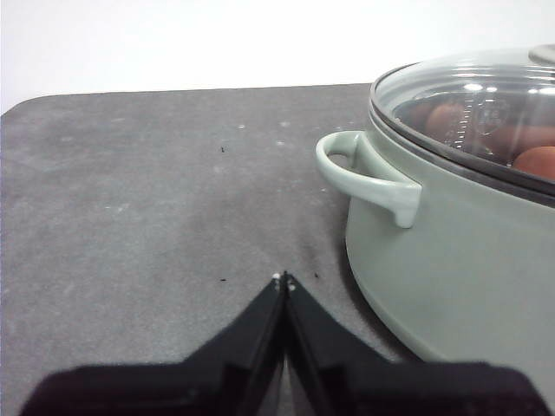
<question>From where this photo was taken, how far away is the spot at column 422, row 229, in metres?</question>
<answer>approximately 0.190 m</answer>
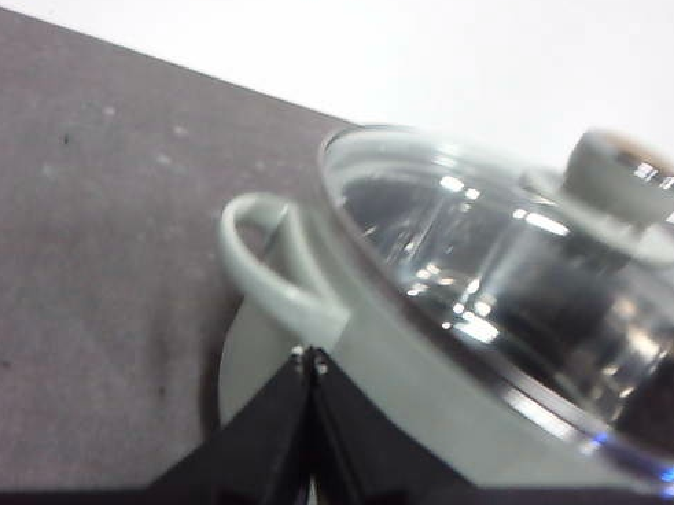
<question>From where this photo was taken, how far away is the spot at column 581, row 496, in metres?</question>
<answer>approximately 0.058 m</answer>
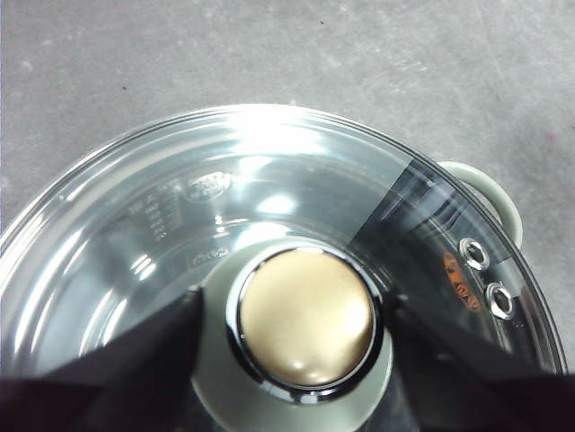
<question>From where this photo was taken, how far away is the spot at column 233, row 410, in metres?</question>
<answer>approximately 0.121 m</answer>
